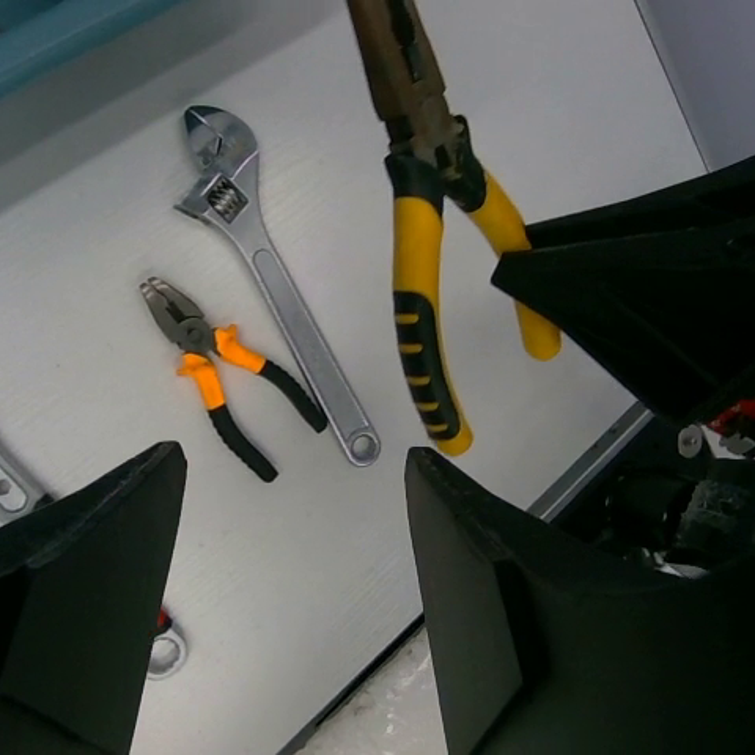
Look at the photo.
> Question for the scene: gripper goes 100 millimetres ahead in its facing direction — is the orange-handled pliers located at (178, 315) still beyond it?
Yep.
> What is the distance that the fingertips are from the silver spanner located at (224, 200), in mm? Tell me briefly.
Estimated at 251 millimetres.
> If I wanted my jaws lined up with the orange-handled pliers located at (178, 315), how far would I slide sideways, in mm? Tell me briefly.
Around 76 millimetres to the left.
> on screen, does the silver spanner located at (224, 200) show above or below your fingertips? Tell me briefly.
In the image, the silver spanner located at (224, 200) is above the fingertips.
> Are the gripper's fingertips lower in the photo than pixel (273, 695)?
Nope.
